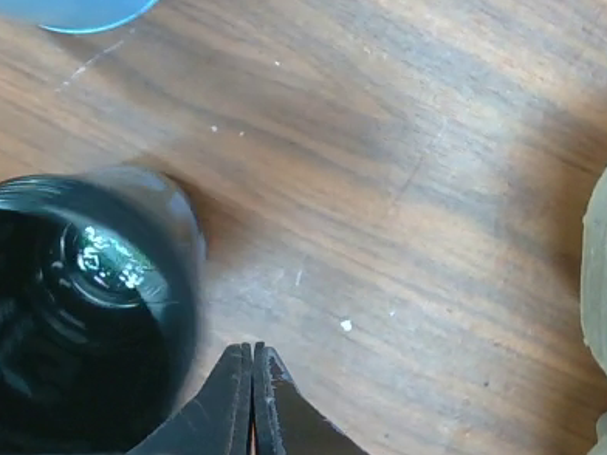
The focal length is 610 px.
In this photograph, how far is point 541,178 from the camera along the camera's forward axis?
259mm

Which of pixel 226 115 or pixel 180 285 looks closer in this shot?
pixel 180 285

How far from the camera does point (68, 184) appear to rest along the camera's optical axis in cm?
16.6

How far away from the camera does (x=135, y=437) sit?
175 millimetres

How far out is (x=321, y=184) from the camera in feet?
0.872

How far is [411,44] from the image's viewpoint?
0.825ft

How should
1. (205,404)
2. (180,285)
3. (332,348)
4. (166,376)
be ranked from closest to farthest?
(205,404) → (180,285) → (166,376) → (332,348)

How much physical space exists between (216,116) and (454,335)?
142mm

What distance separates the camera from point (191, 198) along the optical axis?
27.1 centimetres

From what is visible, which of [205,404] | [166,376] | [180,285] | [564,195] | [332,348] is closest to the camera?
[205,404]

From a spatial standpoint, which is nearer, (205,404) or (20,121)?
(205,404)

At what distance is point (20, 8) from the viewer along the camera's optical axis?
0.193 m

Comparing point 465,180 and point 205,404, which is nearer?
point 205,404

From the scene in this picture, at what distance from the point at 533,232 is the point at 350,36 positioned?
4.38 inches

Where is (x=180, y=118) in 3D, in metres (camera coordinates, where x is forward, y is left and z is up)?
(0.264, 0.053, 0.047)

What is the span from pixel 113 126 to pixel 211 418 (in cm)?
20.1

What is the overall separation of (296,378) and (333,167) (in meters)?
0.101

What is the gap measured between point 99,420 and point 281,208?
0.122 meters

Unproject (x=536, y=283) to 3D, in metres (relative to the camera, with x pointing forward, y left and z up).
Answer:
(0.268, -0.100, -0.025)

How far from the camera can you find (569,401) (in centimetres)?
27.9

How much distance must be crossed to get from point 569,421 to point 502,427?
0.029 m

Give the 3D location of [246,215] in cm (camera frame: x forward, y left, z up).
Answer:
(27.1, 2.5, 0.5)

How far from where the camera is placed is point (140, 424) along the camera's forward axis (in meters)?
0.180
